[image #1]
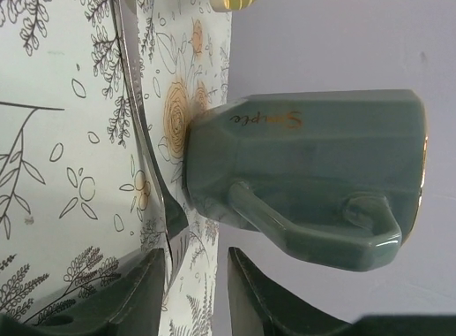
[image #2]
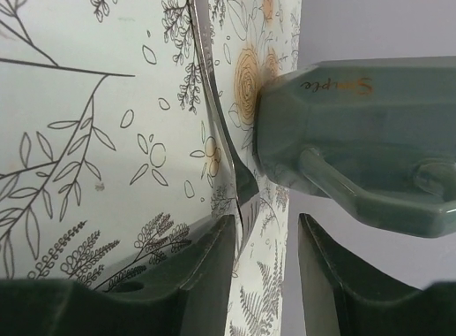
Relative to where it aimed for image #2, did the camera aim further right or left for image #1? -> right
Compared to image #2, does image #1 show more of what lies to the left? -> no
